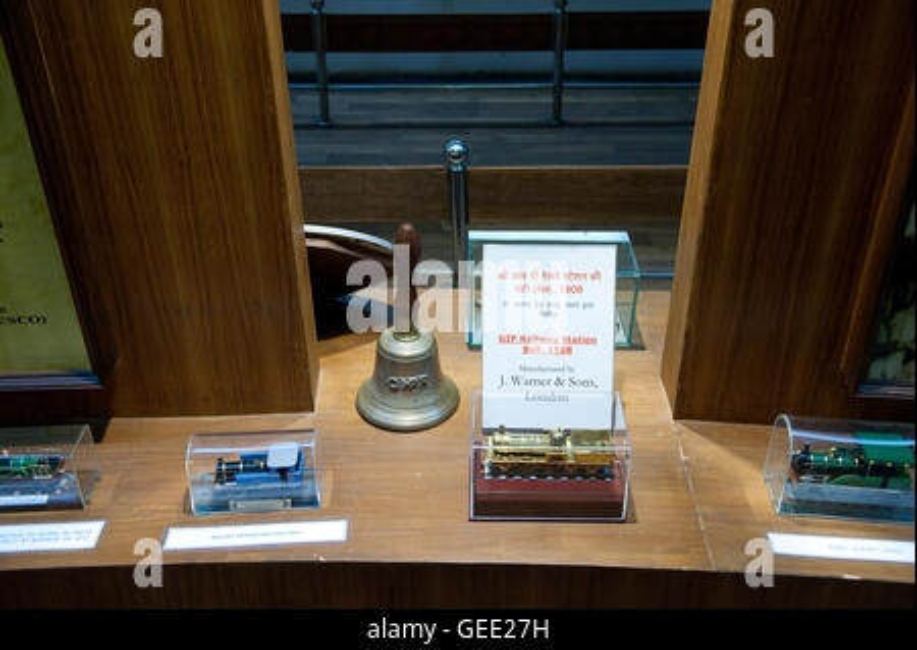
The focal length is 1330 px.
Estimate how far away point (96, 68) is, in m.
1.857
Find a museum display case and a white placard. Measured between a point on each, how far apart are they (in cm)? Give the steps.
Museum display case: pixel (549, 471), depth ≈ 199.3 cm
White placard: pixel (549, 335), depth ≈ 198.7 cm
Gap in the image plane ≈ 20.4 cm
Depth gap = 199.3 − 198.7 = 0.6 cm
Straight-line distance = √(gap in the image plane² + depth gap²) = √(20.4² + 0.6²) = 20.4 cm
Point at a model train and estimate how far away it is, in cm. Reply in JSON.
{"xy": [549, 453], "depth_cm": 199.0}
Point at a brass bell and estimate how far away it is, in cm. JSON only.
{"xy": [406, 365], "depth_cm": 209.9}
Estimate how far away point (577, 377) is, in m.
1.996
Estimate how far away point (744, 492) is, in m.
2.028
